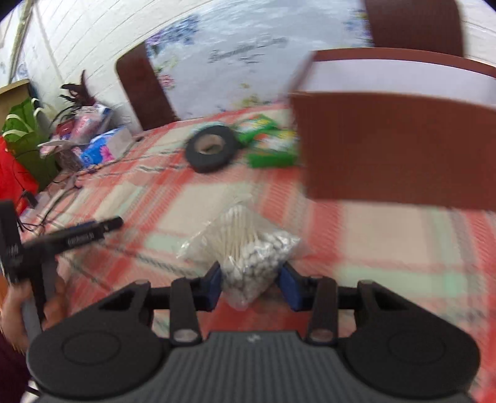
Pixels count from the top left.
[request] How wide does the black tape roll at <214, 146> measure, in centimetres?
[reply] Close to 7.3 cm.
[request] I'd like to know the distance between the brown box at <391, 125> and the black tape roll at <214, 146>. (Unit: centimetres)
[reply] Roughly 23.0 cm.
[request] Checking: how far is the brown box at <391, 125> from my camera right now, in centimetres?
[reply] About 12.5 cm.
[request] Quick one: the plaid cloth at <436, 256> or the black tape roll at <214, 146>, which is farther out from the camera?
[reply] That would be the black tape roll.
